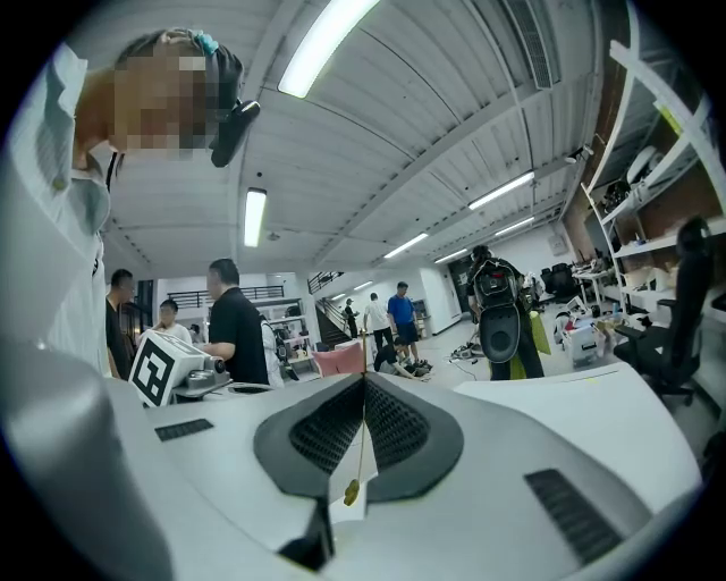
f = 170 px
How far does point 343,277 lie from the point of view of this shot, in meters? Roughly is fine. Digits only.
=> 5.01
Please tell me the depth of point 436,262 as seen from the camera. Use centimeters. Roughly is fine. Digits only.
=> 513
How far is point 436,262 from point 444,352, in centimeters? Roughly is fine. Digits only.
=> 286
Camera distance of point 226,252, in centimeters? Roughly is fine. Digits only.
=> 291
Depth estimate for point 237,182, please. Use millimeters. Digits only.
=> 1399
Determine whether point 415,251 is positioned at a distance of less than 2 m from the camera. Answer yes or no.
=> No.
